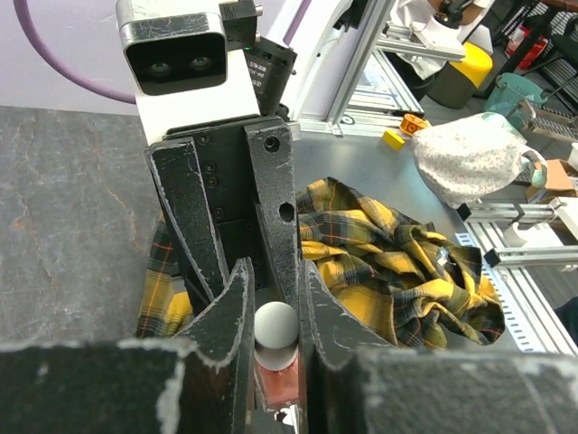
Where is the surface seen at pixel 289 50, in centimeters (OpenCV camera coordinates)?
(0.0, -11.3, 26.4)

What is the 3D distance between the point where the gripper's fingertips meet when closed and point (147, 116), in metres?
0.10

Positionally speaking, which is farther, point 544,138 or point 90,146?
point 544,138

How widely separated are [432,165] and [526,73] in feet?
12.68

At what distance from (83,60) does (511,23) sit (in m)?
4.59

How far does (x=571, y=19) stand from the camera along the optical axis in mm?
3328

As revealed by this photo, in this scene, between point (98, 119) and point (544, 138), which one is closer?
point (98, 119)

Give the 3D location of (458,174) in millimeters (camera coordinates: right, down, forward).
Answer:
(330, -82, 762)

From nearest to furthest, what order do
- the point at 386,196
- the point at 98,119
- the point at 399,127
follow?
the point at 98,119 → the point at 386,196 → the point at 399,127

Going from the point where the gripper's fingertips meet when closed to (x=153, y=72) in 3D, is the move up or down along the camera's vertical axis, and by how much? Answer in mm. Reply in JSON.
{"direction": "up", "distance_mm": 82}

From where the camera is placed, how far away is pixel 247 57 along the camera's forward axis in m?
0.26

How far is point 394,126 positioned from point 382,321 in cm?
94.3

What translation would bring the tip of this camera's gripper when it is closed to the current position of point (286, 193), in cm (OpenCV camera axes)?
(0.2, -3.0, 3.8)

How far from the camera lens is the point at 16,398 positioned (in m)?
0.03

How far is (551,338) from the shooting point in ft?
2.17

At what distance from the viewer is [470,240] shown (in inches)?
30.15

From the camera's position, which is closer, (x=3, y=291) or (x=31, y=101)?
(x=3, y=291)

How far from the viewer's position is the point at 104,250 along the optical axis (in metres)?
0.54

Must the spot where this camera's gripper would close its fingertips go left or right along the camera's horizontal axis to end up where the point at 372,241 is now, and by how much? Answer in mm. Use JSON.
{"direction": "right", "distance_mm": 132}

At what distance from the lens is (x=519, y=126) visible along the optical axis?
236.5 cm

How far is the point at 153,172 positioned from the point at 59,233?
448 millimetres

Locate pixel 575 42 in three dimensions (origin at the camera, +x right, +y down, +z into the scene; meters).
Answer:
(2.404, -1.459, 3.265)

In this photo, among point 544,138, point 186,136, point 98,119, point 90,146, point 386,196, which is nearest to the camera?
point 186,136

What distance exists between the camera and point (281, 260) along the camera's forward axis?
7.12 inches

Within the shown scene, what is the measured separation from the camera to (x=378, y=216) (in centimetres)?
61.5

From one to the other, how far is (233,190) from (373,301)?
368 mm

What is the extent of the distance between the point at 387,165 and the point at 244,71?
27.51 inches
